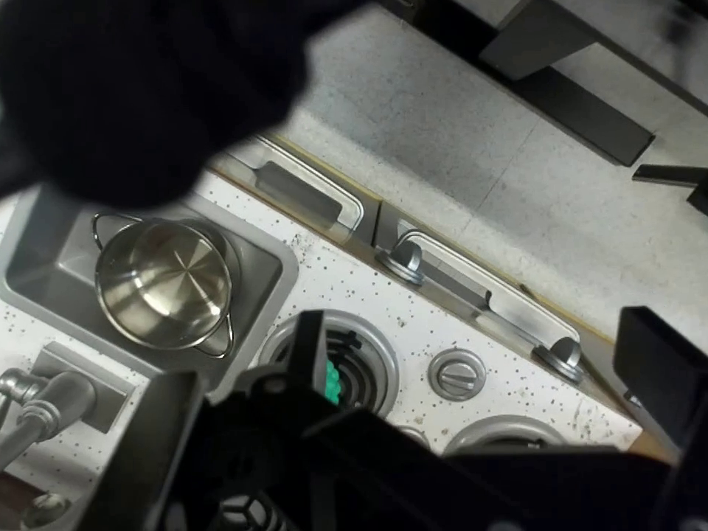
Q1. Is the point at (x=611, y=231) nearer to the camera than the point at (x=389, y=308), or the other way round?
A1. point at (x=389, y=308)

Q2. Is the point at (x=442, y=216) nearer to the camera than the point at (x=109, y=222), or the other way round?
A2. point at (x=109, y=222)

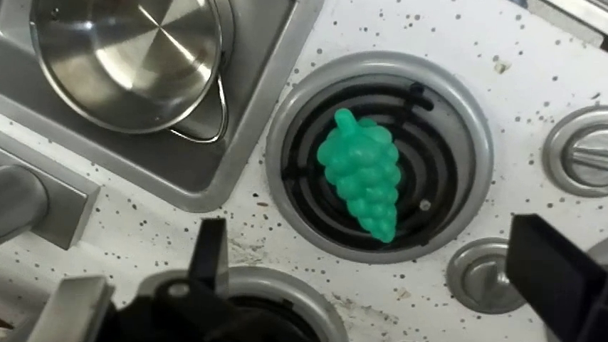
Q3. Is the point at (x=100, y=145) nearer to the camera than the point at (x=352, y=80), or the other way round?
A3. point at (x=352, y=80)

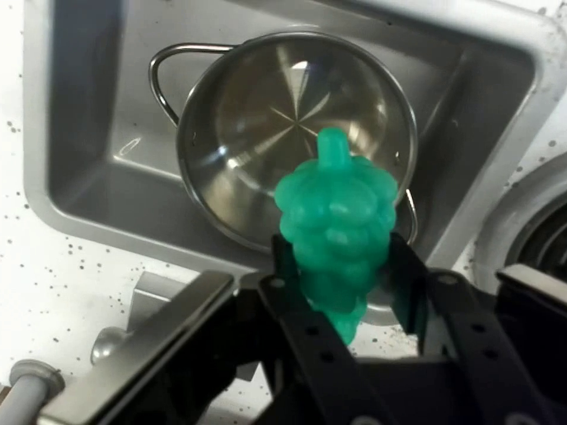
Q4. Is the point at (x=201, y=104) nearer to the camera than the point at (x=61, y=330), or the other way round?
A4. point at (x=201, y=104)

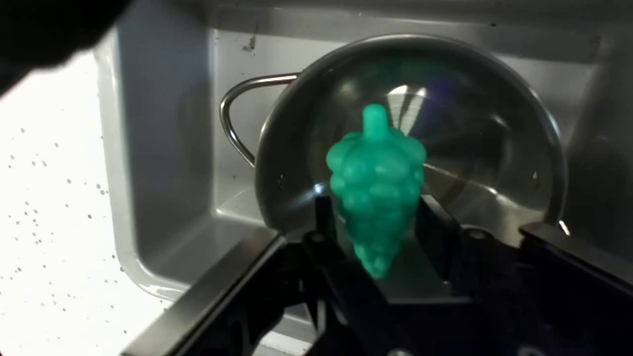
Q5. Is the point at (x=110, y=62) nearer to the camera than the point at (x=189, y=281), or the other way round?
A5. point at (x=110, y=62)

